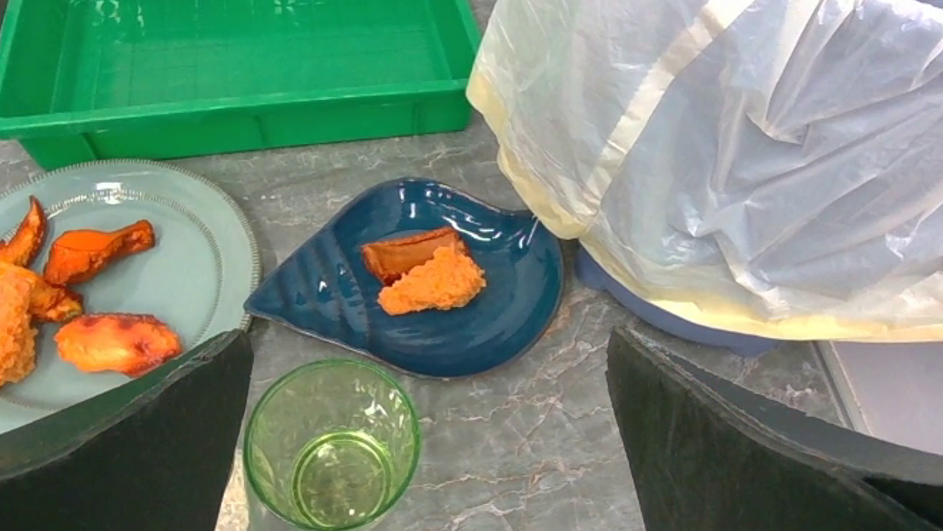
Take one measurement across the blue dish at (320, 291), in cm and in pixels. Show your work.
Real size ~ 17.1 cm
Edge pixels: (310, 239), (550, 319)
Apparent size = sqrt((550 - 310)**2 + (319 - 239)**2) = 253 px
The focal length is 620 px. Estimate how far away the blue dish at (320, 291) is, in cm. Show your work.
Distance from the camera = focal length * real size / apparent size = 620 * 17.1 / 253 = 41.9 cm
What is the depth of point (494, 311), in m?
0.418
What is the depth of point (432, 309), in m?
0.420
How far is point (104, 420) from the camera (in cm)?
9.0
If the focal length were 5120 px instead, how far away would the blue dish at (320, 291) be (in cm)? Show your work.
Distance from the camera = focal length * real size / apparent size = 5120 * 17.1 / 253 = 346.1 cm
